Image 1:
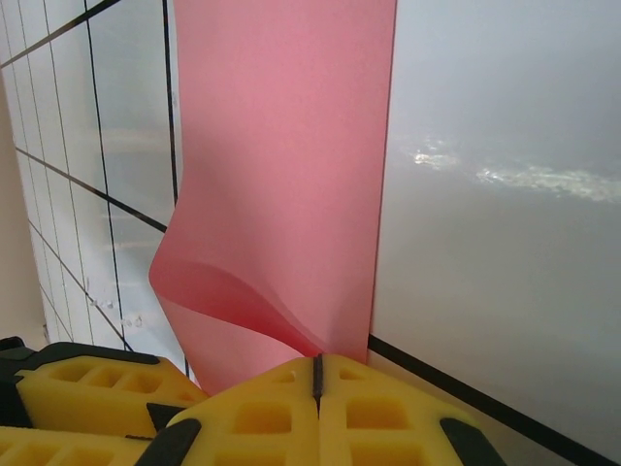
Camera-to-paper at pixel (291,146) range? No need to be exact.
101 millimeters
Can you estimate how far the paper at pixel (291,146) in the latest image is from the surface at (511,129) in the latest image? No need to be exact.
55 millimeters
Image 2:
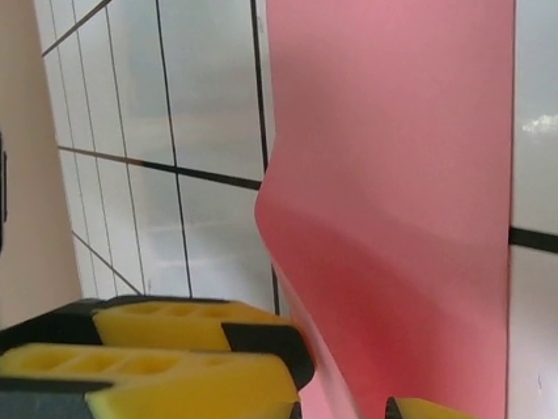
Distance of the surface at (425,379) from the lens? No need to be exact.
131 millimeters
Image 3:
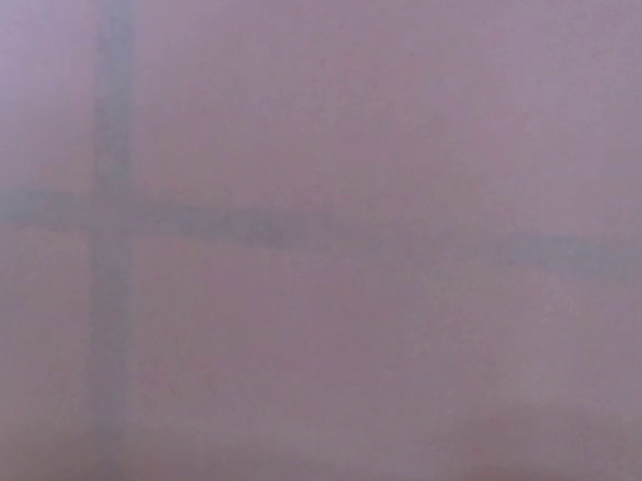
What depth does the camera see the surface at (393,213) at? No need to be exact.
82 millimeters
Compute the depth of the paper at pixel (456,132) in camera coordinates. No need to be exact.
80 millimeters
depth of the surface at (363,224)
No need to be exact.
82 millimeters
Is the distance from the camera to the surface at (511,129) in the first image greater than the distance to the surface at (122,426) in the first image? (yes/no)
no
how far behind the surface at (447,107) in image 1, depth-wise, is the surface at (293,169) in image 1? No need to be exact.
34 millimeters
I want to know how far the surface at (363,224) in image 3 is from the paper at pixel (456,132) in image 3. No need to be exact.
14 millimeters
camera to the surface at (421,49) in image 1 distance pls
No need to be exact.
70 millimeters
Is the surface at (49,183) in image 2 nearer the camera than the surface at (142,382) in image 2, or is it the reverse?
the surface at (142,382) in image 2
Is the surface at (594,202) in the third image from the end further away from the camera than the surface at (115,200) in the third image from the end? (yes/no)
no
